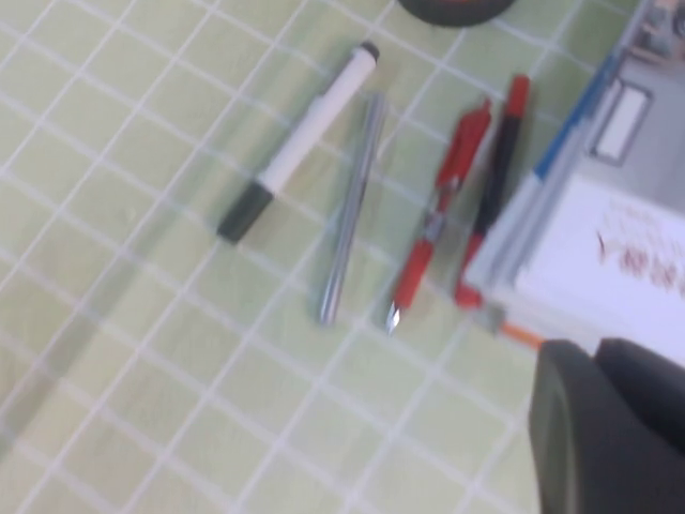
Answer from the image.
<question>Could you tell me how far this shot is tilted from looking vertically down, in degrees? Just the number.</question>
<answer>16</answer>
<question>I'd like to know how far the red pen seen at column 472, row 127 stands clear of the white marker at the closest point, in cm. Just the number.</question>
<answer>6.1</answer>
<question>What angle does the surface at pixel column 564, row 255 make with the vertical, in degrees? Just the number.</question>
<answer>87</answer>
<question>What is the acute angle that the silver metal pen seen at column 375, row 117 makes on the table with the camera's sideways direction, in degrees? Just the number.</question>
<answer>77</answer>
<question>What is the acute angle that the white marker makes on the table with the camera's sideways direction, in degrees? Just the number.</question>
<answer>53</answer>
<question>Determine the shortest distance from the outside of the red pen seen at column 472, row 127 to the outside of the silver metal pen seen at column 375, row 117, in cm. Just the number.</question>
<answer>2.8</answer>
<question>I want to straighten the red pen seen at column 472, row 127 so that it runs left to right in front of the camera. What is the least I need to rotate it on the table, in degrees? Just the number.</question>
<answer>67</answer>
